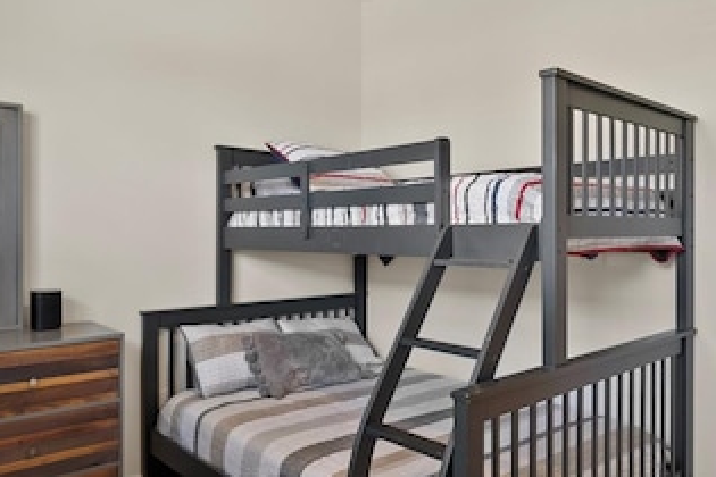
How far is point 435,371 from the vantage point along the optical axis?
3702 millimetres

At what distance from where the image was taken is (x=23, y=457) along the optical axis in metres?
2.42

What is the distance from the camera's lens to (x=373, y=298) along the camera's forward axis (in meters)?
4.02

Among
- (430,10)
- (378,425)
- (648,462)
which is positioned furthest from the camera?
(430,10)

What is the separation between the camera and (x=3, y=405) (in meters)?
2.37

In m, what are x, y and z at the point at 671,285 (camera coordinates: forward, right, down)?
(2.70, 1.31, 0.19)

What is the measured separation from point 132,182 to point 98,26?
76cm

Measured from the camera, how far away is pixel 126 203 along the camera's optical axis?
10.4 ft

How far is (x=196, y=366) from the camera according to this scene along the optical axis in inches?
121

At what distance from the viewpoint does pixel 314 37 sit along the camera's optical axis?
394 cm

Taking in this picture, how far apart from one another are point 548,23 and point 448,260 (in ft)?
5.28

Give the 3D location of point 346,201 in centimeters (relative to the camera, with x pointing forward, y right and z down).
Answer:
(270, -5, -16)

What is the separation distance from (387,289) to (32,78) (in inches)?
86.7

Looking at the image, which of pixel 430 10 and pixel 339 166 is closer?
pixel 339 166

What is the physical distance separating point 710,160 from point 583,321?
898 mm

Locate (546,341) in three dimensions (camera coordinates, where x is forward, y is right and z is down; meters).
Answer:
(1.95, 0.57, 0.31)

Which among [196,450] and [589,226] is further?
[196,450]

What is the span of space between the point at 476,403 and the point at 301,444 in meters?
0.94

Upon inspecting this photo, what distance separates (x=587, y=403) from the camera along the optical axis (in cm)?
249

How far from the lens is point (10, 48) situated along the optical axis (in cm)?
280

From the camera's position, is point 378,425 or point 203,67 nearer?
point 378,425

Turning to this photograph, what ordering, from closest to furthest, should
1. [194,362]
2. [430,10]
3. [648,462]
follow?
[648,462] < [194,362] < [430,10]

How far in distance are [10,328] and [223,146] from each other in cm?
136
